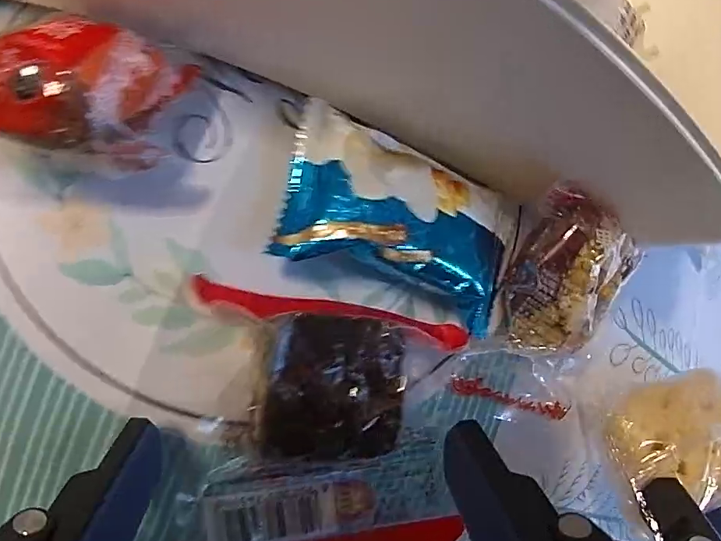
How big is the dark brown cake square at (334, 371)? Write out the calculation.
True span: about 3.9 cm
Endpoints: (328, 461), (338, 316)
Span in the image = sqrt((338 - 328)^2 + (461 - 316)^2) = 145 px
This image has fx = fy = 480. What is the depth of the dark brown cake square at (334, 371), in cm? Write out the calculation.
Depth = focal length * true span / span in the image = 480 * 3.9 / 145 = 12.9 cm
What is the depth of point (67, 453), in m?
0.106
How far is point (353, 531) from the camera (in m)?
0.126
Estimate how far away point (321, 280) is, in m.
0.131
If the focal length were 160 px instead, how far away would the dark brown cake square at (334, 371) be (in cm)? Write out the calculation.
Depth = focal length * true span / span in the image = 160 * 3.9 / 145 = 4.3 cm
